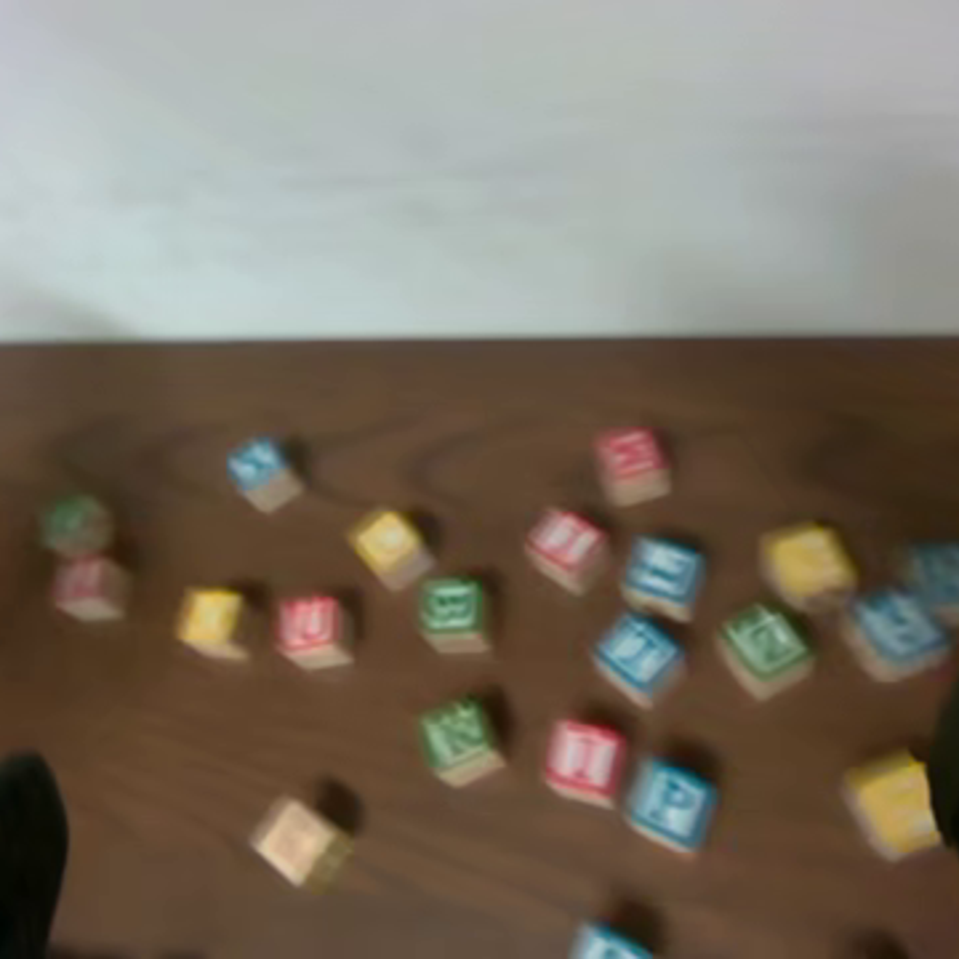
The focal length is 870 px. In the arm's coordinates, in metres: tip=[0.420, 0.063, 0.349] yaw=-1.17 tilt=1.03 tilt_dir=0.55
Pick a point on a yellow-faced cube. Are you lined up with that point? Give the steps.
Yellow-faced cube: at (888, 789)
Spot straight below the gripper: below the image
Gap right in the image: about 0.106 m
Gap up in the image: about 0.070 m
Image right, in the arm's axes = (cos(yaw), sin(yaw)) = (cos(-1.17), sin(-1.17)) = (0.390, -0.921)
Image up, in the arm's axes = (-sin(yaw), cos(yaw)) = (0.921, 0.390)
Move = gap right * image right + gap up * image up = 0.106 * (0.390, -0.921) + 0.070 * (0.921, 0.390) = (0.106, -0.070) m
Target = tip + move = (0.420, 0.063) + (0.106, -0.070) = (0.526, -0.007) m
Length of the move = sqrt(0.106^2 + (-0.070)^2) = 0.127 m
Lined up (within 0.02 m)? 0.127 >= 0.02, so no
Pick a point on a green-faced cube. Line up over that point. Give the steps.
Green-faced cube: at (462, 749)
Spot straight below the gripper: below the image
Gap right in the image: about -0.086 m
Gap up in the image: about 0.099 m
Image right, in the arm's axes = (cos(yaw), sin(yaw)) = (cos(-1.17), sin(-1.17)) = (0.390, -0.921)
Image up, in the arm's axes = (-sin(yaw), cos(yaw)) = (0.921, 0.390)
Move = gap right * image right + gap up * image up = -0.086 * (0.390, -0.921) + 0.099 * (0.921, 0.390) = (0.058, 0.118) m
Target = tip + move = (0.420, 0.063) + (0.058, 0.118) = (0.478, 0.181) m
Length of the move = sqrt(0.058^2 + 0.118^2) = 0.131 m
Lined up already (within 0.02 m)? 0.131 >= 0.02, so no
